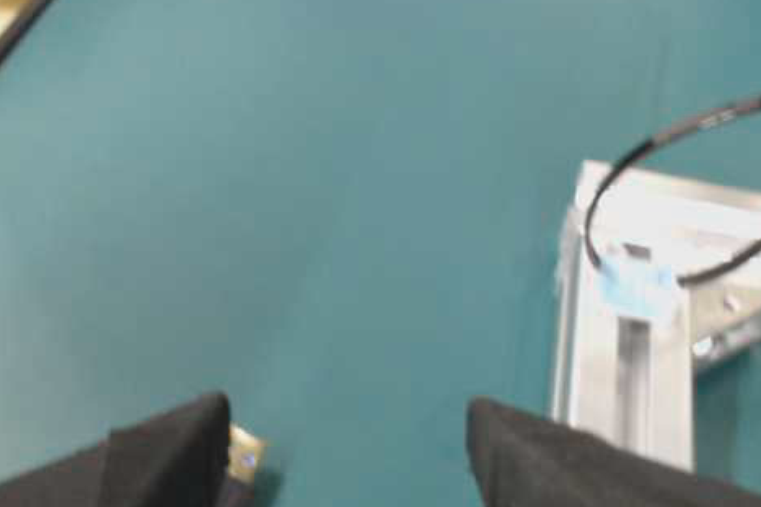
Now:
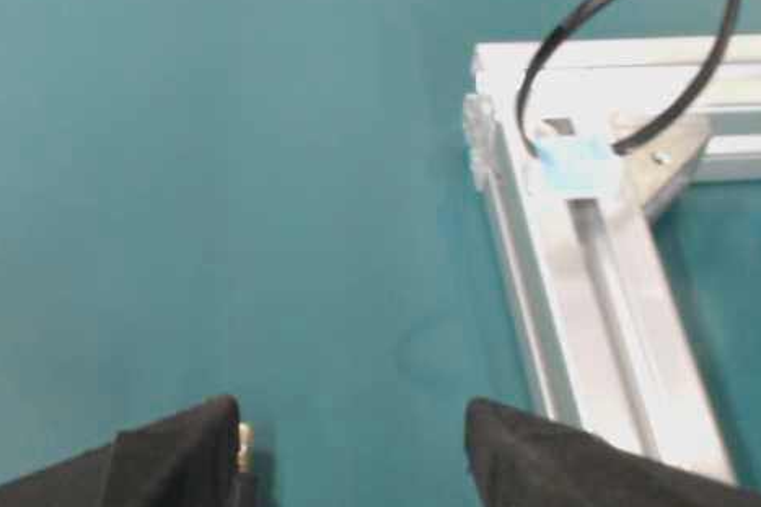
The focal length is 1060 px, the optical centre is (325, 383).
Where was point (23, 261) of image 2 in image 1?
[125, 258]
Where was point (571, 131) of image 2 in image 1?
[647, 258]
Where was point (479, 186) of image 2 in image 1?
[556, 293]
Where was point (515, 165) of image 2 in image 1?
[581, 273]
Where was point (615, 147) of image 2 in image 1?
[680, 280]
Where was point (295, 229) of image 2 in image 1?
[373, 289]
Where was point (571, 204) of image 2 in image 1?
[625, 323]
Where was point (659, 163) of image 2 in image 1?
[728, 308]
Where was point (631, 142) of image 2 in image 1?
[696, 279]
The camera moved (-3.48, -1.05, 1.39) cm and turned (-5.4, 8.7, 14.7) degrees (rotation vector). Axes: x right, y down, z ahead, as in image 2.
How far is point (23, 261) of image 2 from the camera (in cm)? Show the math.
Match in image 1: (125, 258)
Lens distortion: small
Without the rotation = (125, 258) rotated by (5.4, -8.7, -14.7) degrees = (-91, 228)
Disparity in x = -91 - 23 = -114 px
Pixels from centre = -91 - 325 = -416 px
Depth = (focal length * move right - pixels from centre * move ahead) / disparity = (1060 * (-3.48) - (-416) * 1.39) / (-114) = (-3688.8 - (-578.24)) / (-114) = -3110.56 / (-114) = 27.3 cm
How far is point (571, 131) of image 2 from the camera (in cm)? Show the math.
Match in image 1: (647, 258)
Lens distortion: small
Without the rotation = (647, 258) rotated by (5.4, -8.7, -14.7) degrees = (430, 105)
Disparity in x = 430 - 571 = -141 px
Pixels from centre = 430 - 325 = 105 px
Depth = (focal length * move right - pixels from centre * move ahead) / disparity = (1060 * (-3.48) - 105 * 1.39) / (-141) = (-3688.8 - 145.95) / (-141) = -3834.75 / (-141) = 27.2 cm
